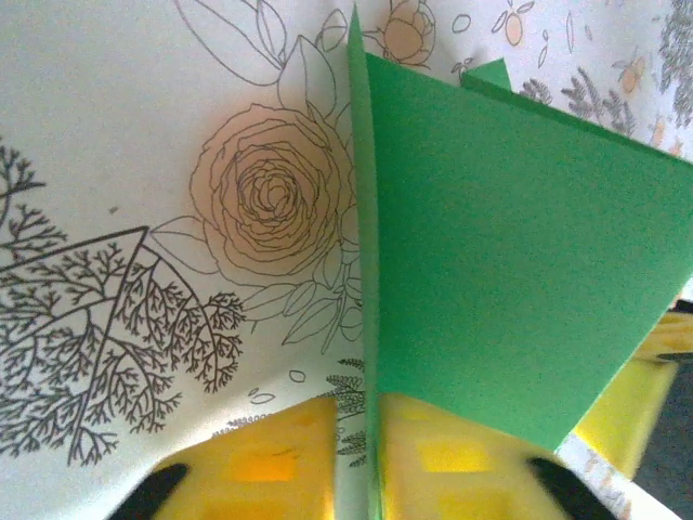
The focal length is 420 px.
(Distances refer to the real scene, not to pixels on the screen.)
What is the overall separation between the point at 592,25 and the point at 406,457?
17.7cm

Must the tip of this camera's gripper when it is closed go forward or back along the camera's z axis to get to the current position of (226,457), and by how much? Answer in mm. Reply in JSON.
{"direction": "back", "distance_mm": 26}

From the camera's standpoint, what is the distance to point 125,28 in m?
0.073

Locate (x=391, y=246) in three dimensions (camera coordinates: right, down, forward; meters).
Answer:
(0.010, -0.004, 0.105)

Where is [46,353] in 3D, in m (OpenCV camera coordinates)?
(-0.055, 0.017, 0.075)

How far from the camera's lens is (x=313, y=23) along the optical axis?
9.4 centimetres

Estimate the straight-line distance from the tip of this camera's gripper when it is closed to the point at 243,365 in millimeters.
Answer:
29

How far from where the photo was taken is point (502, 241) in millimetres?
99

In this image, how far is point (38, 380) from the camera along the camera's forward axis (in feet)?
0.248

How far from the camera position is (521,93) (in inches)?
5.63

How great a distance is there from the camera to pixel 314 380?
0.113 m

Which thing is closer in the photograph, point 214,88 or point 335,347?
point 214,88

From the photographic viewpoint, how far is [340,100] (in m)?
0.102

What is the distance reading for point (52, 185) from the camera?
0.072 metres

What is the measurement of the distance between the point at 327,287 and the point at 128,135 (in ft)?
0.186

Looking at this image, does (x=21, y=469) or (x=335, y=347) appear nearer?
(x=21, y=469)

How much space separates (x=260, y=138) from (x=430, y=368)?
0.232ft

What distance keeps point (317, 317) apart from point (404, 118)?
0.054m

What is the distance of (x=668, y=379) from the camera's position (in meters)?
0.110

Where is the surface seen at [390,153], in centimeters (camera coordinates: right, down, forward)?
(1.0, -2.6, 10.1)

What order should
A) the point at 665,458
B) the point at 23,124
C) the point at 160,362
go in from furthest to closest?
the point at 665,458, the point at 160,362, the point at 23,124

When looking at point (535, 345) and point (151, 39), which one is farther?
point (535, 345)

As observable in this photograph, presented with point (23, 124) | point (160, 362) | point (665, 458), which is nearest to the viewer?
point (23, 124)

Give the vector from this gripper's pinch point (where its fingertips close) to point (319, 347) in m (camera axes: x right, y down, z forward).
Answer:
(-0.010, -0.011, 0.018)

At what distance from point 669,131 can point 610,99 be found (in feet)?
0.246

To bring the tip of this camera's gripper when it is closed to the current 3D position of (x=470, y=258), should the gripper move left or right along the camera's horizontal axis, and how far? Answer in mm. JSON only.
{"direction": "right", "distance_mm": 27}

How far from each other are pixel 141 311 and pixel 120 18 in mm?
53
